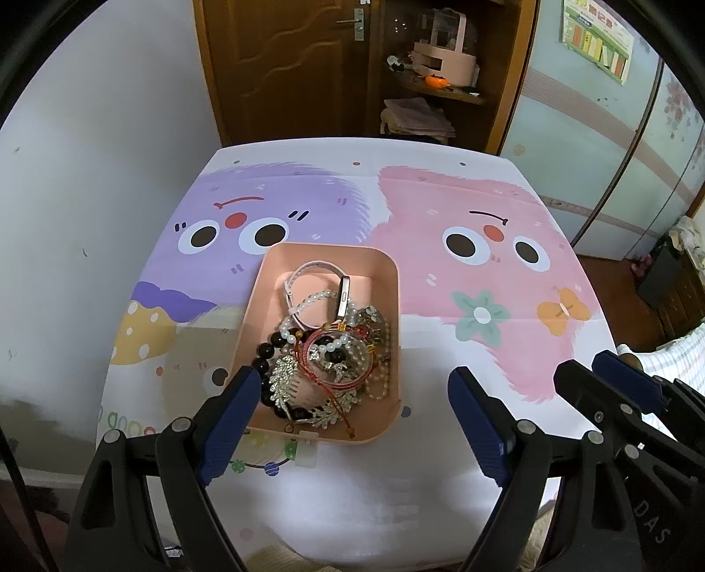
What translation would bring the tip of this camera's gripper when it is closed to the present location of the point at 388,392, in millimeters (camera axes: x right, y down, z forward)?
(33, 46, 93)

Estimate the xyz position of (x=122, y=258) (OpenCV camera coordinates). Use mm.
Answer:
(-766, -134, 663)

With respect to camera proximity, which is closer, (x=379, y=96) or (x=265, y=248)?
(x=265, y=248)

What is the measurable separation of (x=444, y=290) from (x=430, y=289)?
0.056 feet

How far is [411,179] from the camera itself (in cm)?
41.1

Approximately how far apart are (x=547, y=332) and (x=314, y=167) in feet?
1.412

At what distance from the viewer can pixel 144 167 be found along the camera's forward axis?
0.702m

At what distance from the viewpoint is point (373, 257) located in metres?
0.267

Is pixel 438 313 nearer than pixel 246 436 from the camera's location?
No

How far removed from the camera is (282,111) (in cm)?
120.2

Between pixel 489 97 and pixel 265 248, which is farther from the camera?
pixel 489 97

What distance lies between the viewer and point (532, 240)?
34.8 cm

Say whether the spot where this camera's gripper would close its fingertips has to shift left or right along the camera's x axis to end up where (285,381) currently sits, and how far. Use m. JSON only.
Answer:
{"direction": "left", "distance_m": 0.053}

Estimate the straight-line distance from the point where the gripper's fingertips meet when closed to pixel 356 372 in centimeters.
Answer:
9.9

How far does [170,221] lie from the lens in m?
0.355

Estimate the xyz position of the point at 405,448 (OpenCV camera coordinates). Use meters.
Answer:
(0.046, 0.127, 0.202)

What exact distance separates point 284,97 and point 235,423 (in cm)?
156.4

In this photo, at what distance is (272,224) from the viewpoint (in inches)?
13.52

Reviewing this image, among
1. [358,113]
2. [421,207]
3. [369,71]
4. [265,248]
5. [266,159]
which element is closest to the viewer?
[265,248]

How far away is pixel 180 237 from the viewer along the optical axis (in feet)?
1.097

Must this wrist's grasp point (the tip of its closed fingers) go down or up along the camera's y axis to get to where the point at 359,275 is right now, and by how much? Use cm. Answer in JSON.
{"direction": "up", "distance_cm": 6.0}

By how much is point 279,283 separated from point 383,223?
15.8 cm

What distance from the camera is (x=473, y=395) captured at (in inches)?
3.48

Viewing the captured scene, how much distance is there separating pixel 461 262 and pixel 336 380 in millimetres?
212

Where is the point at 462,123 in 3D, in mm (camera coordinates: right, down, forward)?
(470, -738, 901)

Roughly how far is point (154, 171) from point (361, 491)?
1.181 metres

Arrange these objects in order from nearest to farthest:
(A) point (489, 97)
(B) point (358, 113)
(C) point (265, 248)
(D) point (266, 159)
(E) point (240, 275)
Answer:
1. (E) point (240, 275)
2. (C) point (265, 248)
3. (D) point (266, 159)
4. (A) point (489, 97)
5. (B) point (358, 113)
